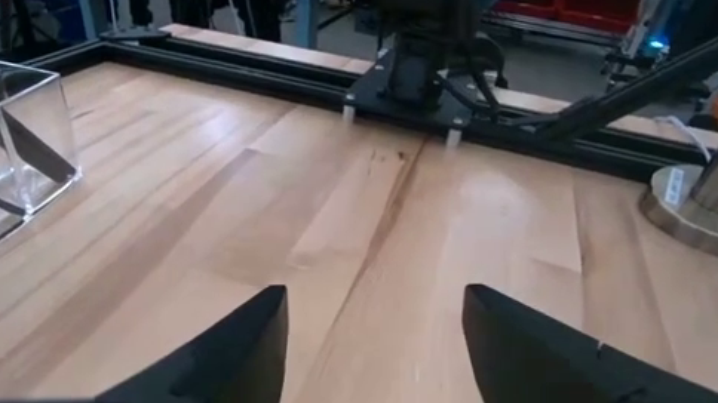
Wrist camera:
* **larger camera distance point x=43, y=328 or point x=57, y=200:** point x=57, y=200
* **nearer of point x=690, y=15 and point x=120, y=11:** point x=120, y=11
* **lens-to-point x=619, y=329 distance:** 28.2 centimeters
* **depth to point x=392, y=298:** 28.1 centimeters
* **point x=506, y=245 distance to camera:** 33.9 centimeters
